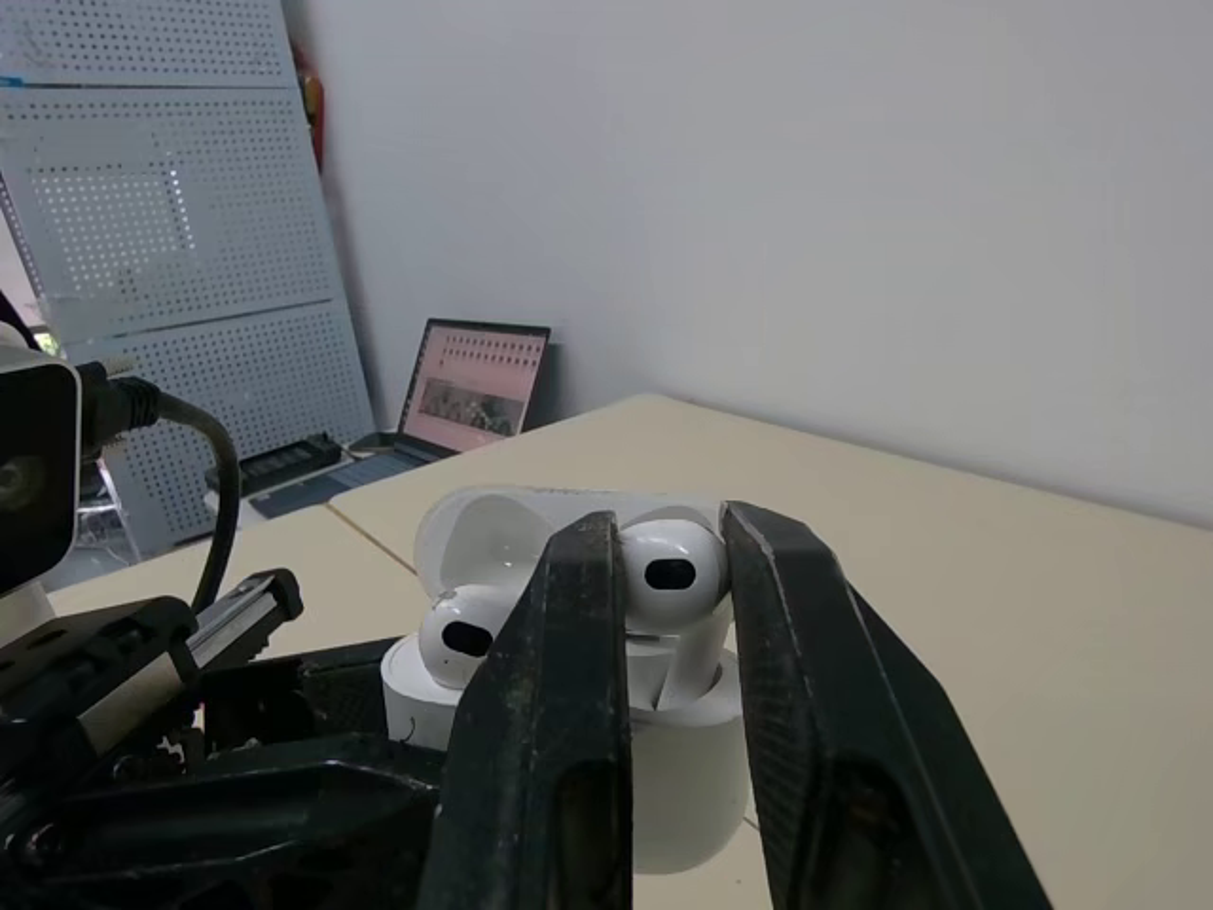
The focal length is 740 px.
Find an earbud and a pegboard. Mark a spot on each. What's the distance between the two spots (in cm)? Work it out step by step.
Earbud: at (675, 564), depth ~ 9.2 cm
Pegboard: at (57, 42), depth ~ 101.5 cm
Offset across the image ~ 97.6 cm
Depth offset = 101.5 - 9.2 = 92.3 cm
Straight-line distance = sqrt(offset across the image**2 + depth offset**2) = sqrt(97.6**2 + 92.3**2) = 134.3 cm
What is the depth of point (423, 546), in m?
0.121
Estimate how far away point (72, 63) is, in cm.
103.0
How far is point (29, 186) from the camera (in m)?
1.032
